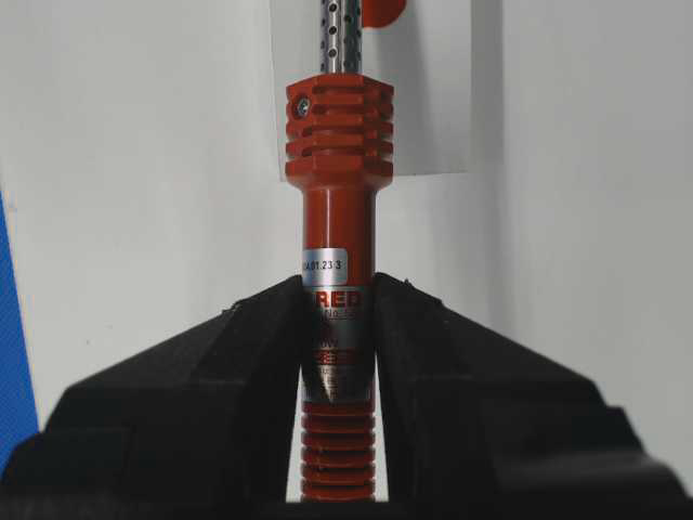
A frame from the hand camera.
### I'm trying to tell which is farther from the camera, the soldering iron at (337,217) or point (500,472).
The soldering iron at (337,217)

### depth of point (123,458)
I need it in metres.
Approx. 0.072m

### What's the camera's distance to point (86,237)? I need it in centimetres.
Approx. 21.9cm

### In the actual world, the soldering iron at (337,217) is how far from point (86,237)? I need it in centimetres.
Approx. 10.2cm

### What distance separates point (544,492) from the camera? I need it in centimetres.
Approx. 6.8cm

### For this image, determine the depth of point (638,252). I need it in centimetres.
Approx. 23.2cm

